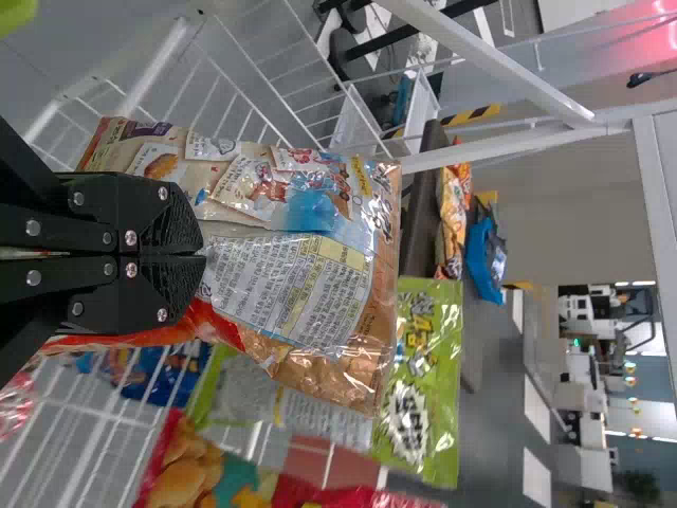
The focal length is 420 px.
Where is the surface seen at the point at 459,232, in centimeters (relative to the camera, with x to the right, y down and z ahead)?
(39.6, -6.6, 142.1)

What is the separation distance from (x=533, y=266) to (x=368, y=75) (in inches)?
60.86

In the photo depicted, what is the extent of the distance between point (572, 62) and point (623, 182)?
713 mm

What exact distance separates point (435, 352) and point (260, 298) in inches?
7.35

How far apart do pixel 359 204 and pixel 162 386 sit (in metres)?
0.309

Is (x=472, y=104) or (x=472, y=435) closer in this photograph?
(x=472, y=104)

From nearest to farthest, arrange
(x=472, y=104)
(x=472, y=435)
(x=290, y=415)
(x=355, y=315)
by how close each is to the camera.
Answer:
(x=355, y=315) < (x=290, y=415) < (x=472, y=104) < (x=472, y=435)

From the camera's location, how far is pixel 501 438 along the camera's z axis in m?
4.186

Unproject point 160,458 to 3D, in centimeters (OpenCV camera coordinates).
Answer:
(-14.2, 16.1, 32.0)

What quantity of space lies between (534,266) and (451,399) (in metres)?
2.031

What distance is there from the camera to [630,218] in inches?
66.48

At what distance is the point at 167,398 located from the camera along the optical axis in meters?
0.406

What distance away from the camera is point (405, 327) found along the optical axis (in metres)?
0.338

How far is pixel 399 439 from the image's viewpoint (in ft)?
0.985

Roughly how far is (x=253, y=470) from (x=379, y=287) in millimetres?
191

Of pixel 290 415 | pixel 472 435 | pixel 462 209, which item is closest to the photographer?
pixel 290 415

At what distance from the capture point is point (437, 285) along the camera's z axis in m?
0.369

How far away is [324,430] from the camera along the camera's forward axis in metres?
0.310

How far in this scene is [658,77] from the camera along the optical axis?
5.489 ft

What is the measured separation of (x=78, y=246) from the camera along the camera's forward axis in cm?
11.4

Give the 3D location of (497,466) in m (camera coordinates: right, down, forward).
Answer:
(1.482, 2.066, 3.968)

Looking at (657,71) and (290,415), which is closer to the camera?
(290,415)

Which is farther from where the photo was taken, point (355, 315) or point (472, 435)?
point (472, 435)
